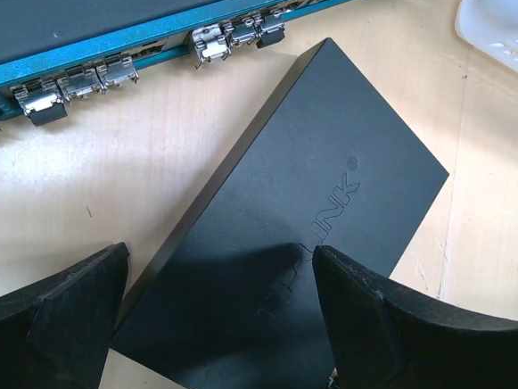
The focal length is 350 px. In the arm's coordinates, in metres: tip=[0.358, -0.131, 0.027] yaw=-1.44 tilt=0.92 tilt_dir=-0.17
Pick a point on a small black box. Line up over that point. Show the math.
Small black box: at (304, 218)
Going straight down, the gripper lands at: (221, 251)
Offset right in the image ≈ 0.036 m
Offset up in the image ≈ 0.014 m
Image right, in the arm's axes = (cos(yaw), sin(yaw)) = (cos(-1.44), sin(-1.44)) = (0.130, -0.991)
Image up, in the arm's axes = (-sin(yaw), cos(yaw)) = (0.991, 0.130)
Move = offset right × image right + offset up × image up = 0.036 × (0.130, -0.991) + 0.014 × (0.991, 0.130) = (0.019, -0.034) m
Target = tip + move = (0.358, -0.131) + (0.019, -0.034) = (0.377, -0.165) m
Length of the move = √(0.019² + (-0.034)²) = 0.039 m
Already lined up (within 0.02 m)? 0.039 ≥ 0.02, so no
